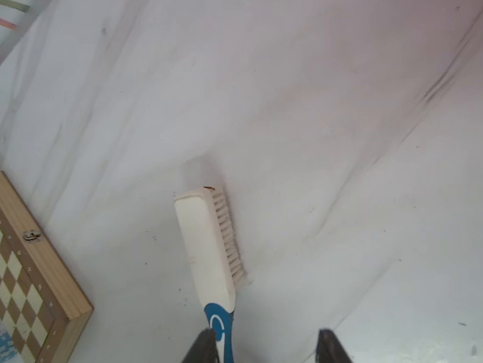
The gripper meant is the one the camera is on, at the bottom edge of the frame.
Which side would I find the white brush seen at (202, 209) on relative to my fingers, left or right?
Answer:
left
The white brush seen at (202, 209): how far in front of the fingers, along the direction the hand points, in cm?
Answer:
13.0
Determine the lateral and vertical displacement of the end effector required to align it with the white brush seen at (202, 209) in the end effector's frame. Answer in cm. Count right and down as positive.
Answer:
[-4.9, 2.9]
